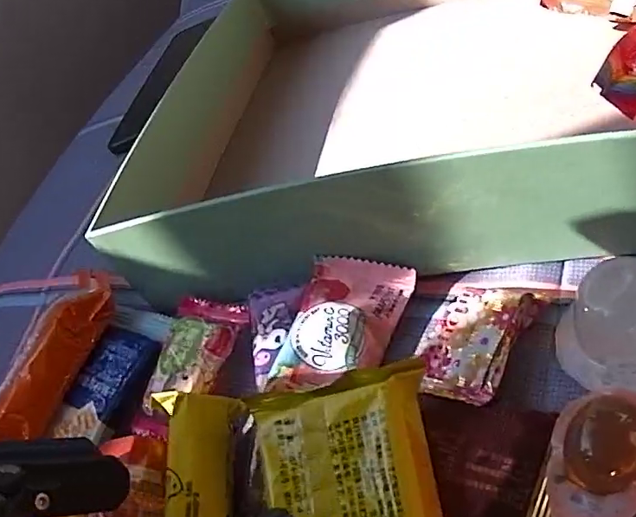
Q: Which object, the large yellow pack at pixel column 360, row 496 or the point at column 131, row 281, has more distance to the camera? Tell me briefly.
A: The point at column 131, row 281 lies farther out.
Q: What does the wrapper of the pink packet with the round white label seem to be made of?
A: It seems to be made of thin, shiny plastic film.
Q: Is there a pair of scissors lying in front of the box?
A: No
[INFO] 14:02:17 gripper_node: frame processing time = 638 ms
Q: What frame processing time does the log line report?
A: 638 ms
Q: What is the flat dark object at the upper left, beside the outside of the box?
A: Possibly a phone, dark and flat
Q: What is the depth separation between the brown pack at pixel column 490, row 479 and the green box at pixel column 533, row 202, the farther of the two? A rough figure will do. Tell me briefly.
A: The gap is 3 cm.
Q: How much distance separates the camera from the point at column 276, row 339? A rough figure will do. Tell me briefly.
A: It's 24 cm away.
